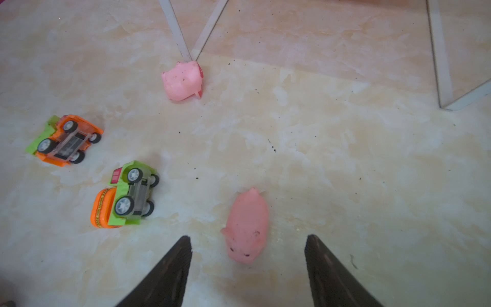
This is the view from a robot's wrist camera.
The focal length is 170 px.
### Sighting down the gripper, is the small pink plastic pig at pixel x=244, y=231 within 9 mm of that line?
no

